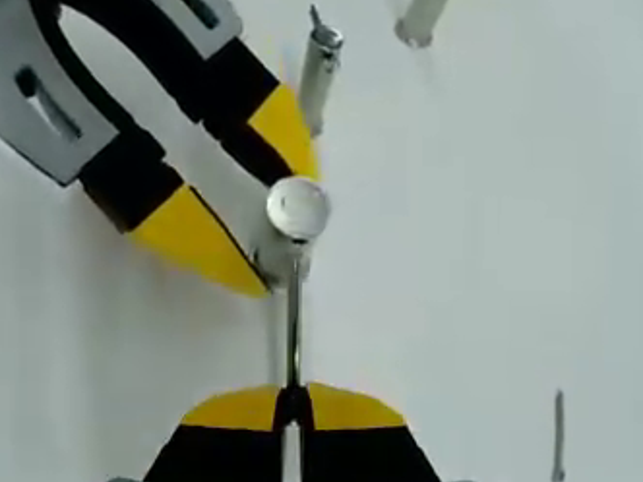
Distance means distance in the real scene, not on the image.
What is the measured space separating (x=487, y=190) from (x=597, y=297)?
98mm

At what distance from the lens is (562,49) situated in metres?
0.277

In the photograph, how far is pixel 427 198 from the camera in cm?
20.3

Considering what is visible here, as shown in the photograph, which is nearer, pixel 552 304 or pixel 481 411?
pixel 481 411

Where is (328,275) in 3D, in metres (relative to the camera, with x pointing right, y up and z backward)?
(0.003, -0.015, -0.181)

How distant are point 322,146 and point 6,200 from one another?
166 mm

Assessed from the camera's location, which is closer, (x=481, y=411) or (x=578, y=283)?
(x=481, y=411)

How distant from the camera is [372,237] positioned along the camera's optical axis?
0.627ft

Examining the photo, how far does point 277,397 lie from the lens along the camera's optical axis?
4.18 inches

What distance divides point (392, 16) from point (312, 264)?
181mm

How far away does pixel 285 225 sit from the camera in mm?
117

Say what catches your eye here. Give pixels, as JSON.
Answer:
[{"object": "cotter pin", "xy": [293, 314]}]

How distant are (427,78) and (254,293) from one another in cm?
17.5

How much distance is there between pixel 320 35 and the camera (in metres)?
0.144

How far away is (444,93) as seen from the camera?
229mm

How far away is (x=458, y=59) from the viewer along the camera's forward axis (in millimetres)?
243

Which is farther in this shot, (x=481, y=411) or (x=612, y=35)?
(x=612, y=35)

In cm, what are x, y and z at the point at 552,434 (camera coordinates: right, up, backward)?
(12.4, -10.4, -17.5)
